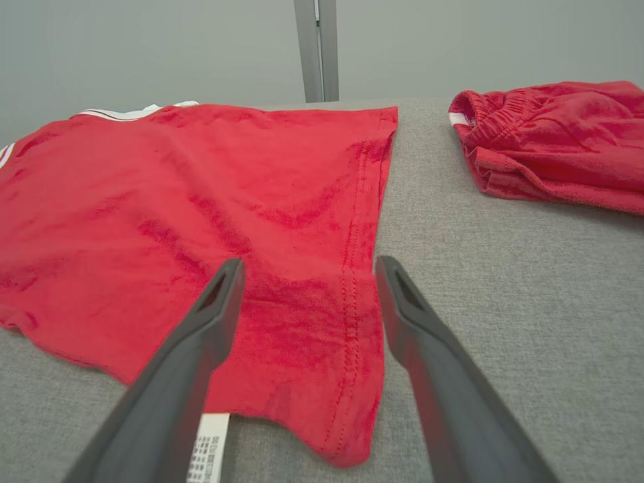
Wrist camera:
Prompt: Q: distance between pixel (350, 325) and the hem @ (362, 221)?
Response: 72 mm

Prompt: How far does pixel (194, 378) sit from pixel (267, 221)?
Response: 146 mm

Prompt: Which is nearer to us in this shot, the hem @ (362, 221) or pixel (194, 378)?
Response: Pixel (194, 378)

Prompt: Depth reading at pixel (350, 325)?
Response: 150 mm

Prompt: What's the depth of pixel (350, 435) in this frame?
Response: 125 mm

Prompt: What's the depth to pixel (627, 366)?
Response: 146 mm

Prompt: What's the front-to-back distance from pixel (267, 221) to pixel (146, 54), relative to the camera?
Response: 357 mm

